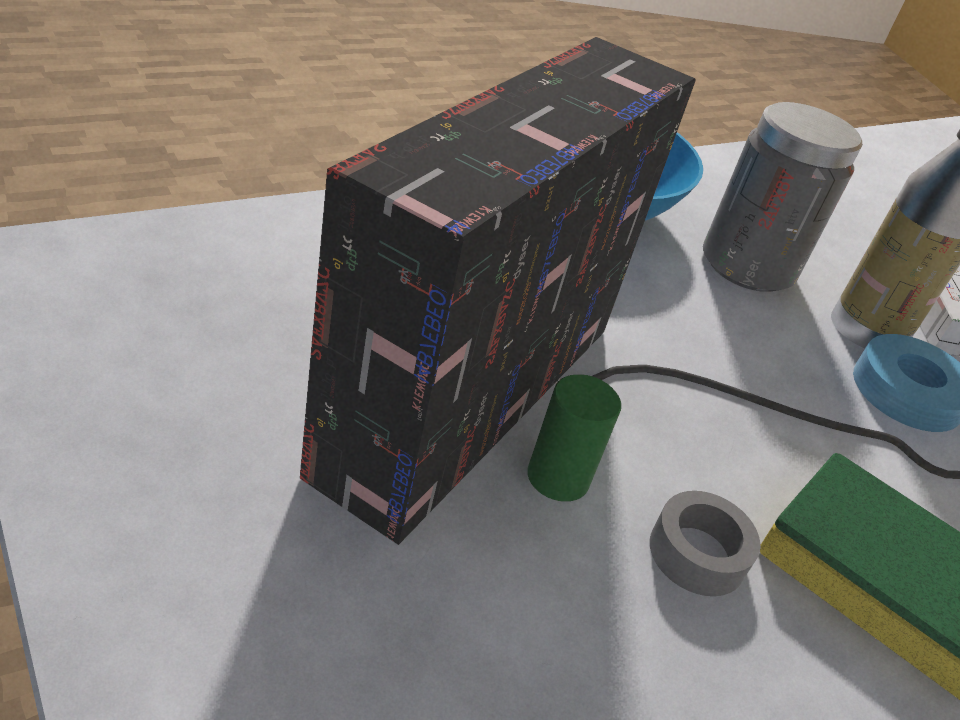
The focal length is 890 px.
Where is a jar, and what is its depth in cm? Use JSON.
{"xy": [781, 196], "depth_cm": 58.0}
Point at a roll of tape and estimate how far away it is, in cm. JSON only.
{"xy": [905, 393], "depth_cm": 54.1}
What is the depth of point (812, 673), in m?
0.40
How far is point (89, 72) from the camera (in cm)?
256.0
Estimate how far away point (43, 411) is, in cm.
42.8
